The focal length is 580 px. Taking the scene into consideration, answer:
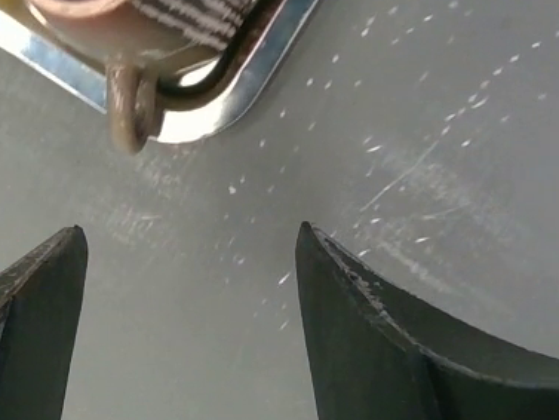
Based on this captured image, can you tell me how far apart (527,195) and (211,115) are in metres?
0.122

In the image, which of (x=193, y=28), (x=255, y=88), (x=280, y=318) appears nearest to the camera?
(x=193, y=28)

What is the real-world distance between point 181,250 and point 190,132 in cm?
5.1

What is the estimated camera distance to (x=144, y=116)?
205 millimetres

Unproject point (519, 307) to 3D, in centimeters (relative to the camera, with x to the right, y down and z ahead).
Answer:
(9.1, 3.7, 23.9)

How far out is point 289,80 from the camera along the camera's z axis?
22.2 centimetres

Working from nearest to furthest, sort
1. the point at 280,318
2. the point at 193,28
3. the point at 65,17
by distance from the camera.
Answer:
1. the point at 65,17
2. the point at 193,28
3. the point at 280,318

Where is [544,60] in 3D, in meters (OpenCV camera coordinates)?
(0.095, -0.054, 0.218)

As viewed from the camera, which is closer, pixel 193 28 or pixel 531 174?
pixel 193 28

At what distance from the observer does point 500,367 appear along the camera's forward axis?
0.239 ft

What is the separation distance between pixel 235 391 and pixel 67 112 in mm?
136

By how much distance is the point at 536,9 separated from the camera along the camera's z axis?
0.214 meters

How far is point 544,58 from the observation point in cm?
21.8

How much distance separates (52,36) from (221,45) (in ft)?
0.227

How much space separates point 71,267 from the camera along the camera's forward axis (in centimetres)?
12.6

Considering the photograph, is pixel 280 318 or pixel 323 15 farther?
pixel 280 318

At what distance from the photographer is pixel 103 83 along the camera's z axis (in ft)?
0.706

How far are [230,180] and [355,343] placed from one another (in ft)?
0.459

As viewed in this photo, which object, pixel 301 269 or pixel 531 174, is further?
pixel 531 174

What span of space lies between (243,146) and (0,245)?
0.115 m

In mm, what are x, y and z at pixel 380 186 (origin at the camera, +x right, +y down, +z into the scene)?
(38, -10, 230)

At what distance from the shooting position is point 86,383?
254 millimetres

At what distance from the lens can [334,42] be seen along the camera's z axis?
21.9cm
